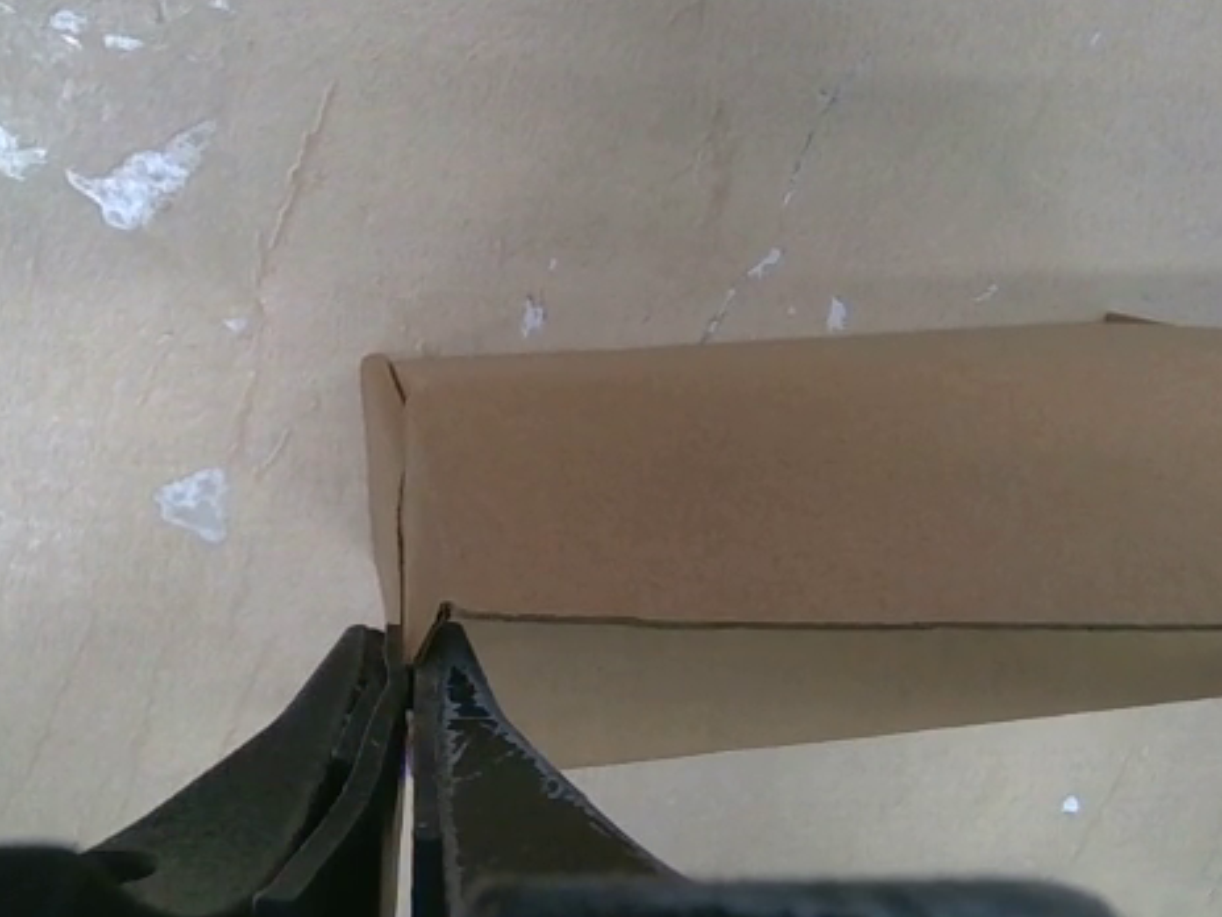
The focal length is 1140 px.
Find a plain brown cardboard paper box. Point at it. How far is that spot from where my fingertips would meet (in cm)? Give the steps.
Where the fingertips would meet: at (410, 648), depth ~ 14.8 cm
Plain brown cardboard paper box: at (851, 536), depth ~ 16.2 cm
Ahead = object depth - fingertip depth = 16.2 - 14.8 = 1.4 cm
Right of the fingertips ~ 6.3 cm
Down from the fingertips ~ -1.3 cm
Total distance = sqrt(ahead**2 + right**2 + down**2) = sqrt(1.4**2 + 6.3**2 + (-1.3)**2) = 6.6 cm
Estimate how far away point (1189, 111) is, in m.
0.257
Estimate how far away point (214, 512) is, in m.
0.255
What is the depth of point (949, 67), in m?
0.246
